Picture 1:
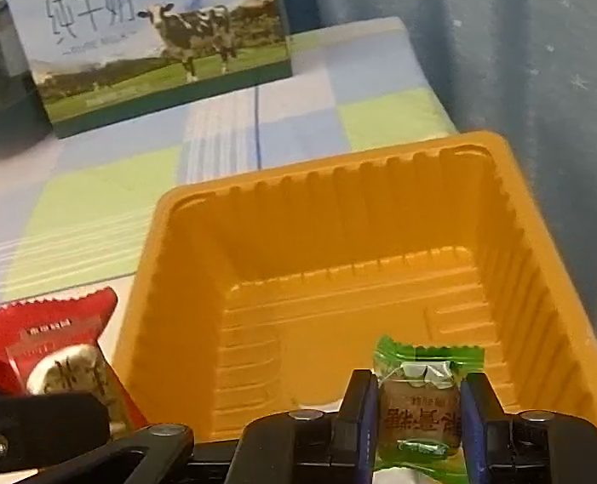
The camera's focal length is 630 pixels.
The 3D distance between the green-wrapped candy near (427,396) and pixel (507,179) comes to 22.7 cm.
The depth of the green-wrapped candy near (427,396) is 13.3 cm.
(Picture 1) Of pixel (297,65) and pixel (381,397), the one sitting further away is pixel (297,65).
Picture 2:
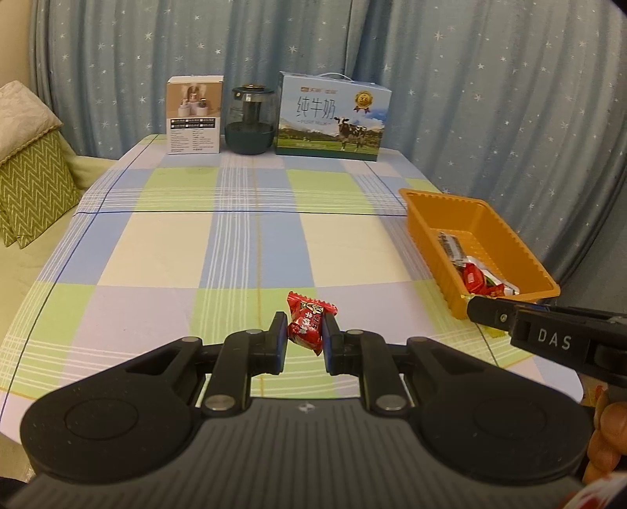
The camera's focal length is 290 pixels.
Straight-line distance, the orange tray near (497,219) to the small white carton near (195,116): 68.8 cm.
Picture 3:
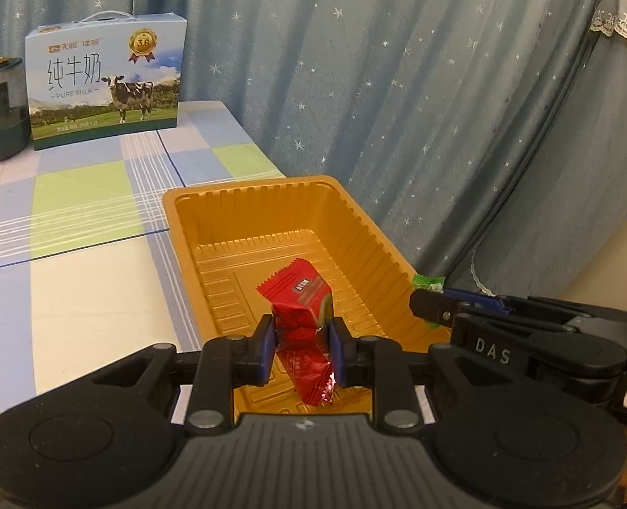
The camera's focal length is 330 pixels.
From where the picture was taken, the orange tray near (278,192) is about 38.3 cm away.
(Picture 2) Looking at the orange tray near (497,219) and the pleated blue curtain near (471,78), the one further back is the pleated blue curtain.
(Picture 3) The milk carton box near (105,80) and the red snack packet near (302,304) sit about 51.3 cm from each other.
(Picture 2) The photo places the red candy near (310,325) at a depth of 14.6 cm.
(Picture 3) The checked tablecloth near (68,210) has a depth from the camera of 33.8 cm.
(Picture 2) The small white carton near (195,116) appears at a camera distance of 60.2 cm.
